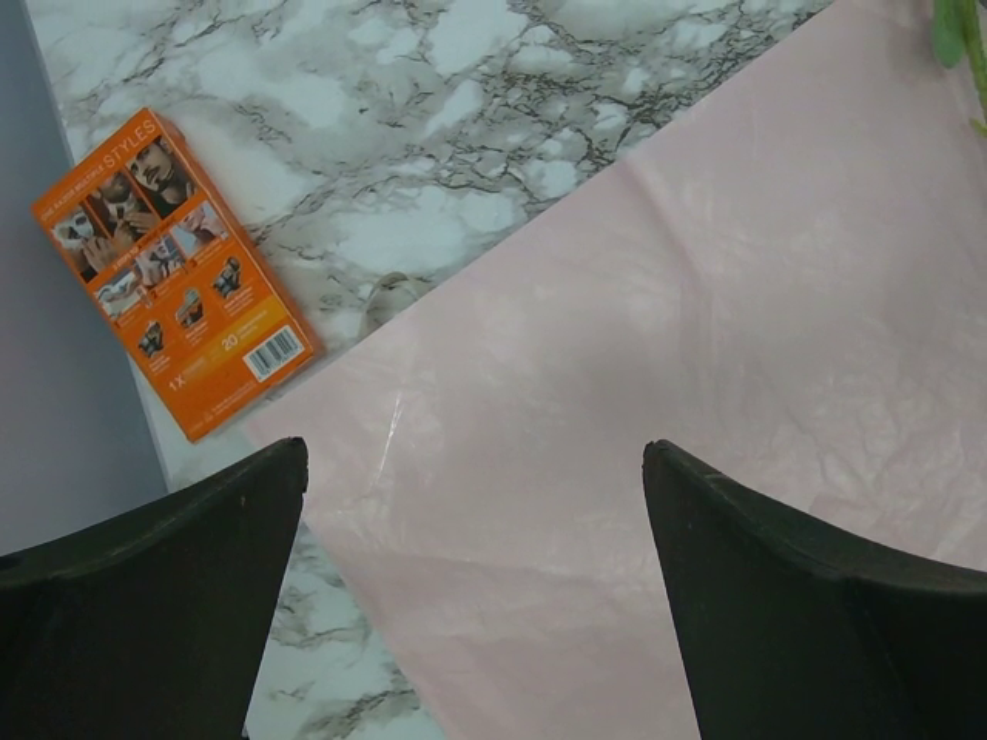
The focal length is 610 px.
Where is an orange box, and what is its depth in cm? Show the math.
Location: (139, 222)
Edges: (92, 153), (259, 395)
Apparent span = √((259 - 92)² + (395 - 153)²) = 294 px
Physical span ≈ 17.4 cm
Depth = focal length · physical span / apparent span = 610 · 17.4 / 294 = 36.1 cm
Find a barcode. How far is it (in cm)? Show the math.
Location: (282, 346)
Edges: (252, 370), (295, 337)
Apparent span = √((295 - 252)² + (370 - 337)²) = 54 px
Physical span ≈ 3.3 cm
Depth = focal length · physical span / apparent span = 610 · 3.3 / 54 = 37.3 cm
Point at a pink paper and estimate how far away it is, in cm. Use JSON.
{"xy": [759, 293], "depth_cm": 34.2}
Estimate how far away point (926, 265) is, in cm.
33.1
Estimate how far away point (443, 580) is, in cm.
34.6
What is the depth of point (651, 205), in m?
0.344
